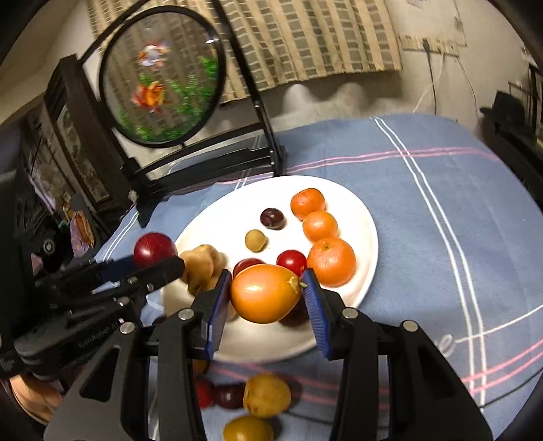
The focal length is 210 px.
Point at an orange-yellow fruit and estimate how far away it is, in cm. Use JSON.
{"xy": [265, 293], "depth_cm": 9.7}
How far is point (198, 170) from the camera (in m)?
0.41
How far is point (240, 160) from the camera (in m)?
0.38
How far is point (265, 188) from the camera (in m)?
0.31
